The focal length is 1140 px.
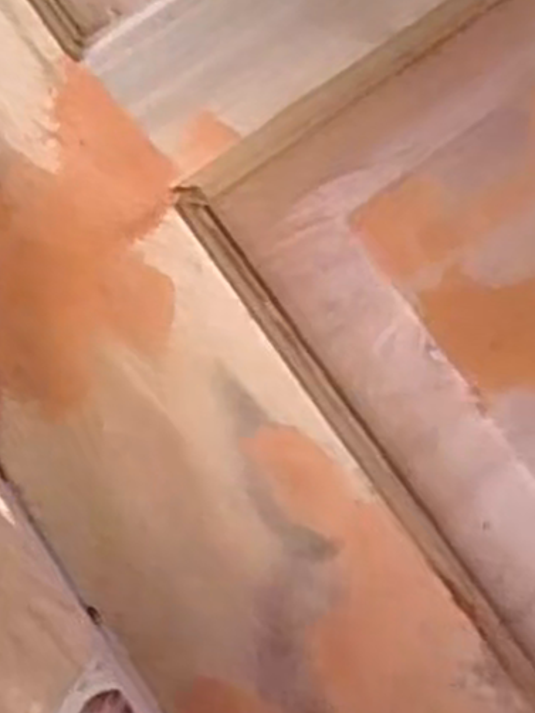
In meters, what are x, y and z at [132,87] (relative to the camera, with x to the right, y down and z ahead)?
(-0.046, -0.093, 0.385)

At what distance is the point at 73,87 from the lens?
38.4 cm

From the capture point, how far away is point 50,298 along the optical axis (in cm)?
37.7

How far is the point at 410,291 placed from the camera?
400 millimetres

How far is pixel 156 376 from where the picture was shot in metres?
0.378

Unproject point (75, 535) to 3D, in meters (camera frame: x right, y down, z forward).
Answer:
(-0.062, 0.056, 0.372)

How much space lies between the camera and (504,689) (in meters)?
0.385

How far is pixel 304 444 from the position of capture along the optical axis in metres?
0.382

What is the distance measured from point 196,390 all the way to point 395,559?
0.083 m

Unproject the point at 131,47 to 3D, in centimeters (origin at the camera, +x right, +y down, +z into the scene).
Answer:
(-4.7, -10.8, 38.7)

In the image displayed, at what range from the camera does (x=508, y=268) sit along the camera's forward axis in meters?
0.402

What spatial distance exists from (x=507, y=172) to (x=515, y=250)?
0.028m

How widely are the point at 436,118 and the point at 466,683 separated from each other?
0.186 metres

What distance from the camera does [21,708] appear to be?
1322 millimetres

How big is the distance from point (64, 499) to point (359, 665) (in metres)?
0.106

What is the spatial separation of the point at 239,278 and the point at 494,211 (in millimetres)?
93

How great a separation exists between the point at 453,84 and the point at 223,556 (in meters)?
0.182

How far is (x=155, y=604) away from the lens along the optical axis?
37.4cm
